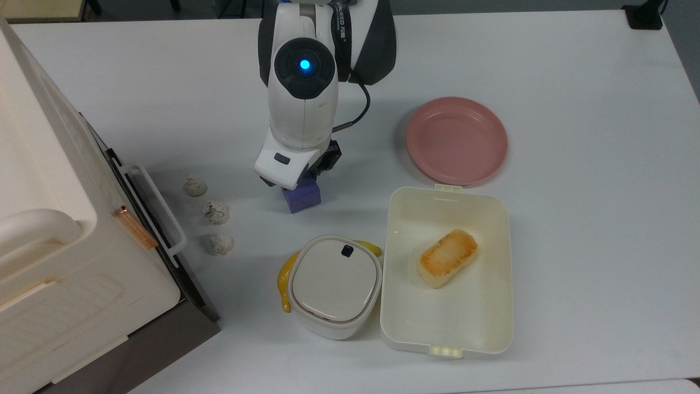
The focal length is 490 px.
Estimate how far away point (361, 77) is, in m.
0.647
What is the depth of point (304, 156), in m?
0.665
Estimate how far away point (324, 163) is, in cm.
84.3
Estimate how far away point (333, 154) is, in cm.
80.3
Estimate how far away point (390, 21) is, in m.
0.630
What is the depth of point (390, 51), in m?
0.628
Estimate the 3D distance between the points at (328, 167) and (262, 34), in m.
0.282
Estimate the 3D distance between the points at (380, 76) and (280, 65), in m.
0.161
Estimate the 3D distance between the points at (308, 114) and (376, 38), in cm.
13.9
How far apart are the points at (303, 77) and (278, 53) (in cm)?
4.0
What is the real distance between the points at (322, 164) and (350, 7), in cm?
28.8
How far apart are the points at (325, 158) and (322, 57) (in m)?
0.305
